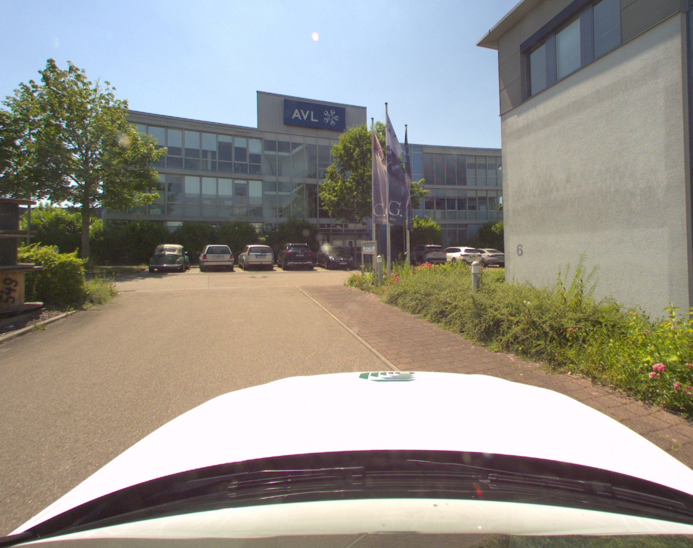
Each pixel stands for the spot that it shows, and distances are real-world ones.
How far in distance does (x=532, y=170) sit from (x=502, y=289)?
6387 mm

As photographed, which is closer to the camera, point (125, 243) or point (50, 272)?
point (50, 272)

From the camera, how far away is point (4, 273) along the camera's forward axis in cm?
756

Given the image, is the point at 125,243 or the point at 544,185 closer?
the point at 544,185

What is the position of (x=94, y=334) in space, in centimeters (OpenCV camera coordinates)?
(-428, 100, 654)

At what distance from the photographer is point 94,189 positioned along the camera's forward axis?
65.3 ft

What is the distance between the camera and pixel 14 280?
7714 millimetres

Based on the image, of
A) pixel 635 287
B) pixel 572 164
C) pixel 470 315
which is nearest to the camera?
pixel 470 315

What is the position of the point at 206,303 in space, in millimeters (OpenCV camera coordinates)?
(-3537, 724, 9404)

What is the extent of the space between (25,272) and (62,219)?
17.6 meters

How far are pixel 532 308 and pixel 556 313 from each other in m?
0.42

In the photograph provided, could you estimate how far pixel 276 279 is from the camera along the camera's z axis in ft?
53.1

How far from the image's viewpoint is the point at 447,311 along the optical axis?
258 inches

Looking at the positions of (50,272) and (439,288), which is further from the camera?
(50,272)

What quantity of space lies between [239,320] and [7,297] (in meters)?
4.29

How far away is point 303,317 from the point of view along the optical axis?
24.1ft

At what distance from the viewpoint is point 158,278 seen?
16262 mm

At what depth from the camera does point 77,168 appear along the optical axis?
20854 mm

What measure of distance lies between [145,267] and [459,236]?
27.2 metres

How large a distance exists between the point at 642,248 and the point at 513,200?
179 inches

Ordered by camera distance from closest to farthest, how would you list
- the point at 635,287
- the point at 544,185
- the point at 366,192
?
the point at 635,287, the point at 544,185, the point at 366,192

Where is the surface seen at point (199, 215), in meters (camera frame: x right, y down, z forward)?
(-11.51, -4.68, 28.43)

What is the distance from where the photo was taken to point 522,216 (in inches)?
426
